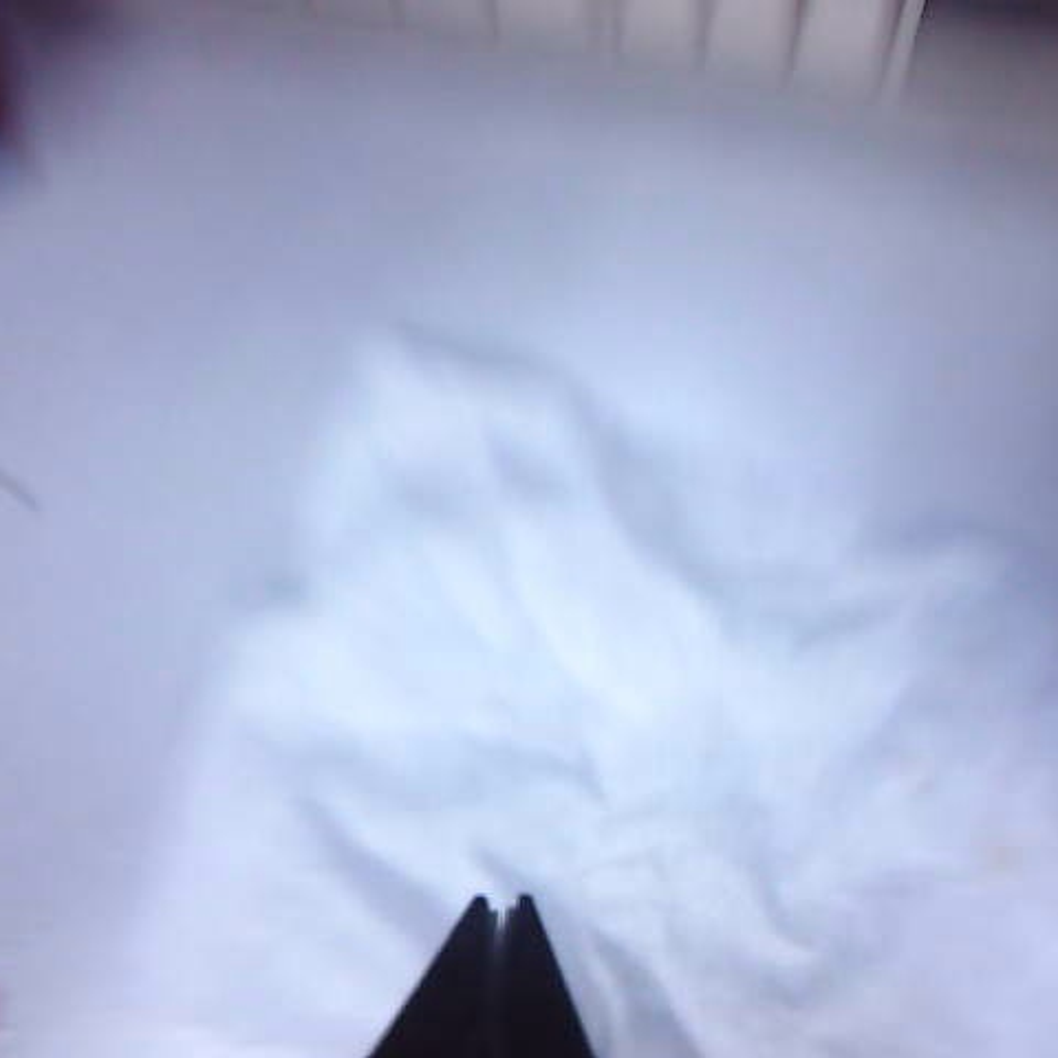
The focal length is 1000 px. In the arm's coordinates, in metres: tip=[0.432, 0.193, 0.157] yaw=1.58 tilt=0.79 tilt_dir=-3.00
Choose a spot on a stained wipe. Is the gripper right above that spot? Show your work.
Stained wipe: at (825, 783)
Where the gripper would land: (625, 839)
Gap right in the picture ≈ 0.039 m
Gap up in the picture ≈ 0.012 m
Picture right, in the arm's axes = (cos(yaw), sin(yaw)) = (cos(1.58), sin(1.58)) = (-0.009, 1.000)
Picture up, in the arm's axes = (-sin(yaw), cos(yaw)) = (-1.000, -0.009)
Move = gap right · picture right + gap up · picture up = 0.039 · (-0.009, 1.000) + 0.012 · (-1.000, -0.009) = (-0.012, 0.039) m
New position = tip + move = (0.432, 0.193) + (-0.012, 0.039) = (0.420, 0.232) m
Distance to move = √((-0.012)² + 0.039²) = 0.041 m
Lined up (within 0.02 m)? 0.041 ≥ 0.02, so no
